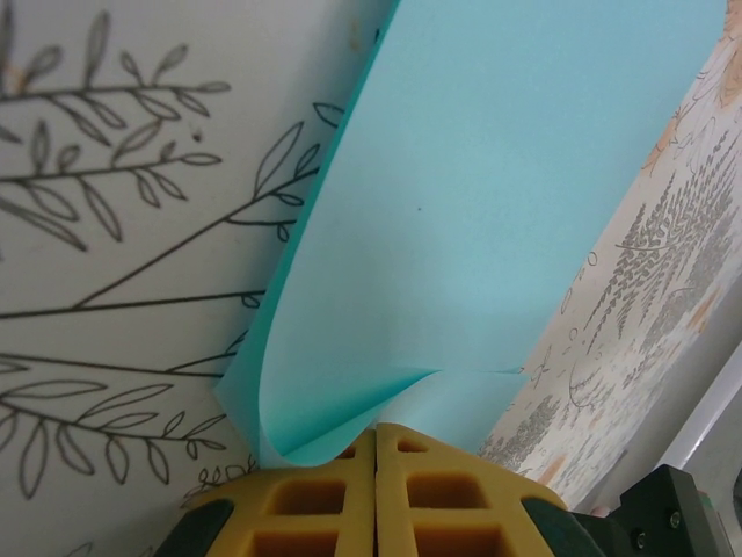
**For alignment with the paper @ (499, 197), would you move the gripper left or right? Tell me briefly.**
The paper @ (499, 197)? right.

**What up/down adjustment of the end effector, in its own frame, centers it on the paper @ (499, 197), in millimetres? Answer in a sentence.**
Offset is 49 mm up.

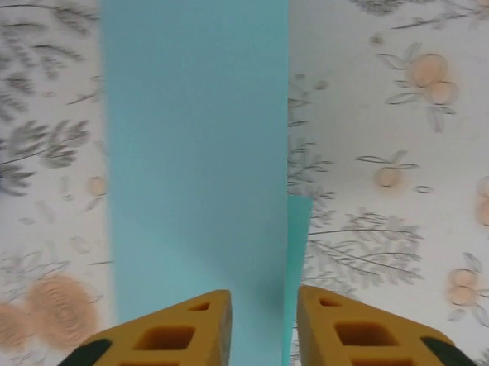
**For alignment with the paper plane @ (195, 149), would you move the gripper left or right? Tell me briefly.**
The paper plane @ (195, 149)? left.

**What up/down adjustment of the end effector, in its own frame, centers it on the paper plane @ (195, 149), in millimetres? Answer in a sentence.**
Offset is 23 mm up.

